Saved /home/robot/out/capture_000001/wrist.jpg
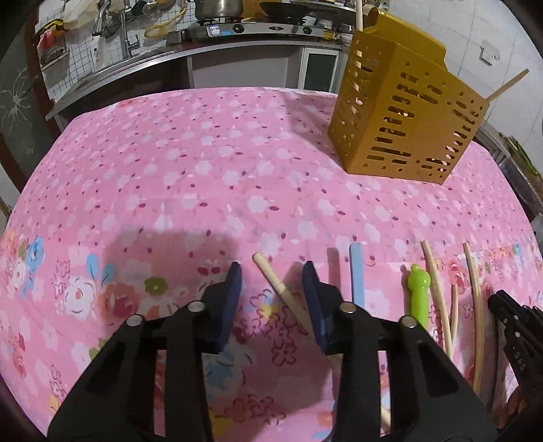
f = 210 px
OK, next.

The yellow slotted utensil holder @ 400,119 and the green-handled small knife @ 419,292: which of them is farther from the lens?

I'd go with the yellow slotted utensil holder.

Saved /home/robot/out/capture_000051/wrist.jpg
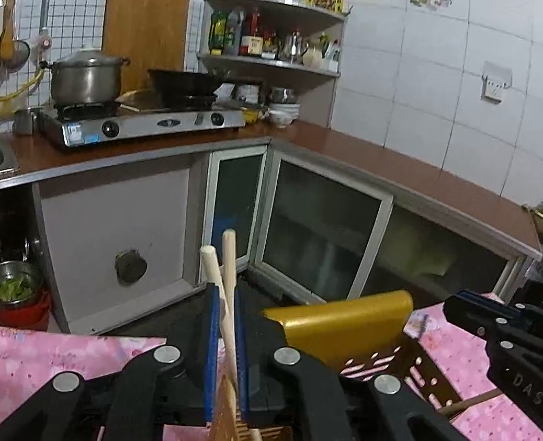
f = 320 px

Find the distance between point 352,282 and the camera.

That's 122.5 cm.

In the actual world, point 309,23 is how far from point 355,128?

Roughly 62.0 cm.

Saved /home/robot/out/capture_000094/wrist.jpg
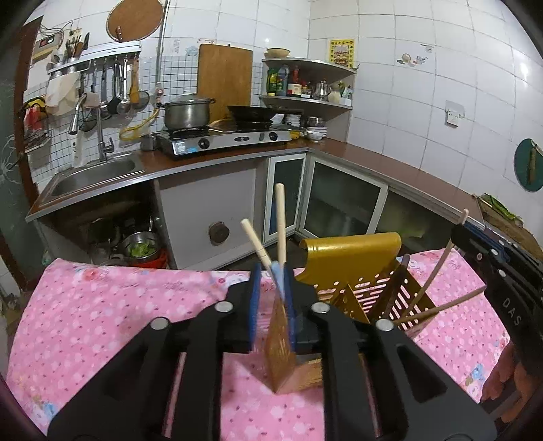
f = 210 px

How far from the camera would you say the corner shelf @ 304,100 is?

Estimated at 135.3 cm.

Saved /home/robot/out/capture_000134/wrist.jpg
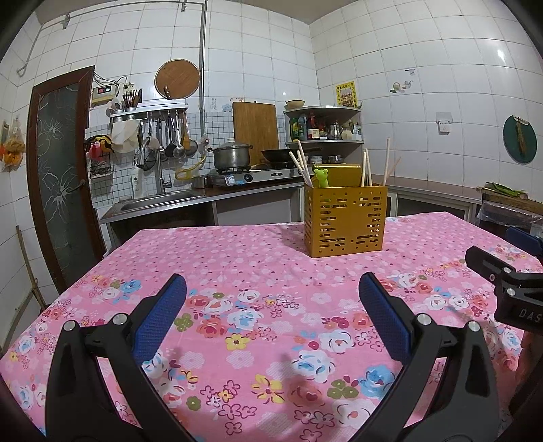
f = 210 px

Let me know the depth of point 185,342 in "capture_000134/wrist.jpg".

Looks like 18.6 cm.

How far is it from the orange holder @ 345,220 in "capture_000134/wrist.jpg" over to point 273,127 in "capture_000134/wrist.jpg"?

I get 167.4 cm.

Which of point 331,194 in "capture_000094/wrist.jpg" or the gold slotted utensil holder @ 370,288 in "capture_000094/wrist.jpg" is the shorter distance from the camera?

I'd say the gold slotted utensil holder @ 370,288 in "capture_000094/wrist.jpg".

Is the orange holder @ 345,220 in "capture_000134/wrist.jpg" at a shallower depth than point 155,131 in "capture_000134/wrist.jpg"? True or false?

True.

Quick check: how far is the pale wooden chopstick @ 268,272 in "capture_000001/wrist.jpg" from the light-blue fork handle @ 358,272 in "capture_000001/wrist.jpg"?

The distance is about 5.7 cm.

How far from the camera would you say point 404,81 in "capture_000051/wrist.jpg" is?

That's 139.6 cm.

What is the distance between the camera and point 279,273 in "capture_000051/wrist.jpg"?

Its depth is about 146.4 cm.

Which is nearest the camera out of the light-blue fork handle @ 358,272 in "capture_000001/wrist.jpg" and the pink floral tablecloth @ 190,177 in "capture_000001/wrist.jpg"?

Should be the light-blue fork handle.

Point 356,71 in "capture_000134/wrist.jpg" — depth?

The depth is 158.8 cm.

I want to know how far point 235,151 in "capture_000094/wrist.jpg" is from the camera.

Roughly 98.3 cm.

